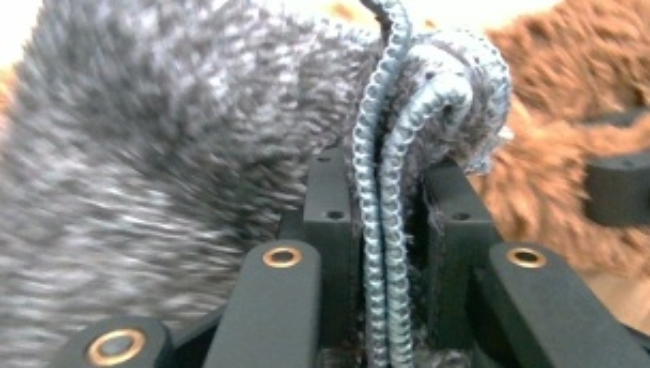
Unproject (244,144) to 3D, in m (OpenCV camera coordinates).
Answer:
(-0.021, -0.010, 0.123)

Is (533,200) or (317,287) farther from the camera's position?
(533,200)

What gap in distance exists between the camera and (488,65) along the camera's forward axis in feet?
0.321

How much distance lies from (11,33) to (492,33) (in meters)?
0.359

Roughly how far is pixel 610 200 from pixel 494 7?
1.053 ft

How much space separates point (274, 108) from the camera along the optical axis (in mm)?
119

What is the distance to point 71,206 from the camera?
0.131m

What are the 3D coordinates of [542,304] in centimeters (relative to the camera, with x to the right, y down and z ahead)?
(3.0, 1.7, 6.3)

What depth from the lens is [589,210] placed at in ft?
0.494

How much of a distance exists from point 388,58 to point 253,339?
58 millimetres

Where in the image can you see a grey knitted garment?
(142, 185)

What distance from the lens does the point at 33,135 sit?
0.135 m

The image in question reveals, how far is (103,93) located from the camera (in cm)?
13.2

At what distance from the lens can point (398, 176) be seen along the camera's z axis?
0.088 metres

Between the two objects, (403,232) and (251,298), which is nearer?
(251,298)

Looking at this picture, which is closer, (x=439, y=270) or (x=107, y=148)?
(x=439, y=270)

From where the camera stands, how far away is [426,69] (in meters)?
0.090

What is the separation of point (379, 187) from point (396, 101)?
17mm
